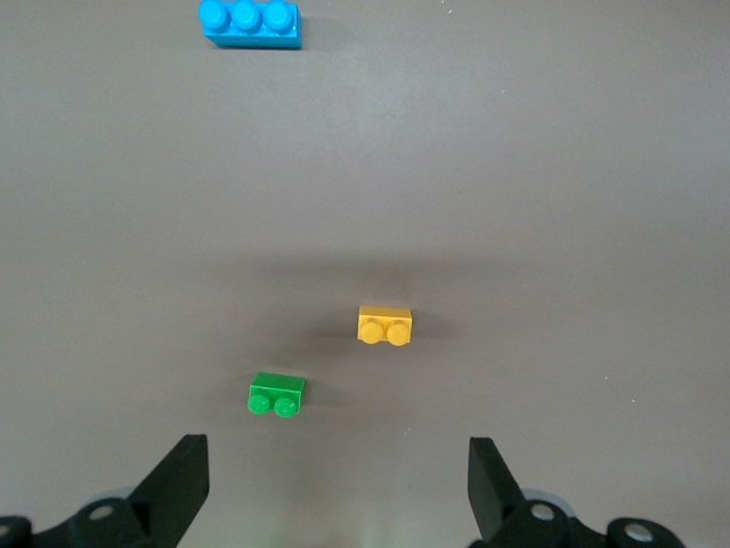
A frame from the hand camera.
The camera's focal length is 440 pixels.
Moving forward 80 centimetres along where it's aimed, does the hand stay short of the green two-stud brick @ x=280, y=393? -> No
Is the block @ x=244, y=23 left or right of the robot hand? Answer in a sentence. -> With respect to the fingers, the block @ x=244, y=23 is located on the left.
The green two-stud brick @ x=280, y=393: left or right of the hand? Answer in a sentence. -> Measured against the claw, the green two-stud brick @ x=280, y=393 lies left.
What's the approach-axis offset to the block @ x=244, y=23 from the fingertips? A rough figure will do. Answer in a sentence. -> The approach depth from the fingertips to the block @ x=244, y=23 is about 29 centimetres.
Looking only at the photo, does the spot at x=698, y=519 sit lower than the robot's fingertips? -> Yes.
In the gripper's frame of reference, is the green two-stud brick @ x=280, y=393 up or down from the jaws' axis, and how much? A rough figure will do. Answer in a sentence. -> In the gripper's frame, the vertical correction needed to align with the green two-stud brick @ x=280, y=393 is 11 centimetres down.
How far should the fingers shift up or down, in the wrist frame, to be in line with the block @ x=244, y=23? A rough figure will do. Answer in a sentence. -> In the end effector frame, the vertical misalignment between the approach axis and the block @ x=244, y=23 is 29 centimetres up.
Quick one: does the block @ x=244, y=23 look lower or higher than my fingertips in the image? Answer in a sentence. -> The block @ x=244, y=23 is higher in the image.
